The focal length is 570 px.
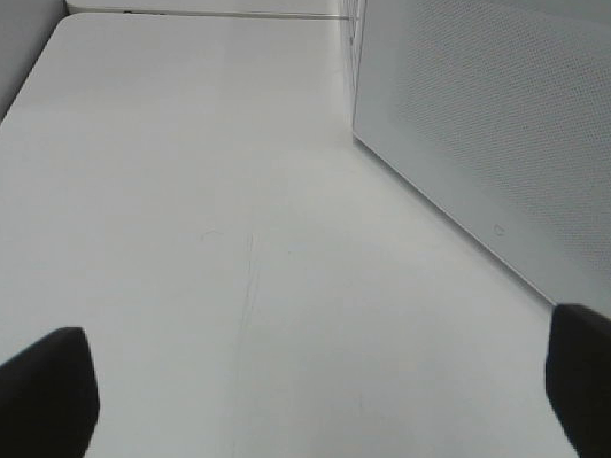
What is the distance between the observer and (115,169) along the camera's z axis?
51.8 centimetres

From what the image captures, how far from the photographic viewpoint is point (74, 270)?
1.456 feet

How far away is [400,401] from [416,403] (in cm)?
1.0

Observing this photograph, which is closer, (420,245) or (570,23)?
(570,23)

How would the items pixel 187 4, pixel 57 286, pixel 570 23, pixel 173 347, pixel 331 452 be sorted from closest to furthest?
pixel 570 23 < pixel 331 452 < pixel 173 347 < pixel 57 286 < pixel 187 4

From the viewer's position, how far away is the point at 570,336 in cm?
11.0

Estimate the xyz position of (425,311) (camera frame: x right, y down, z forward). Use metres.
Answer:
(0.089, 0.061, 0.420)

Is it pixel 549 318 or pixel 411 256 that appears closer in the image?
pixel 549 318

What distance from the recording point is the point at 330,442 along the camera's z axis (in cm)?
35.7

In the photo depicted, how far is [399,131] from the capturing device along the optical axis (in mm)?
478

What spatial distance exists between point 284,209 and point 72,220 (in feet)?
0.572

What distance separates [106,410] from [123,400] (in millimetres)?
12

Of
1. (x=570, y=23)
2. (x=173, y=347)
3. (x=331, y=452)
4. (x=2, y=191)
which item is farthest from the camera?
(x=2, y=191)

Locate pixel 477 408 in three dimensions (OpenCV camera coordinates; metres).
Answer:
(0.112, 0.117, 0.372)

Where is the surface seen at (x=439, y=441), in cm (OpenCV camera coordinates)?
(8.4, 13.3, 35.8)

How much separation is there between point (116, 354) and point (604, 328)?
352 mm

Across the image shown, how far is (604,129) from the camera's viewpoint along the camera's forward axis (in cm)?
31.7

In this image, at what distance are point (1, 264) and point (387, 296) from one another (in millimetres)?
296

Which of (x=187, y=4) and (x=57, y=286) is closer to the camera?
(x=57, y=286)

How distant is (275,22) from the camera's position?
0.688 metres

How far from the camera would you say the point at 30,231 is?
0.470 metres

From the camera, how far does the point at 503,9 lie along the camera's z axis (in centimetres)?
33.8

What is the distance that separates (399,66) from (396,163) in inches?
3.69
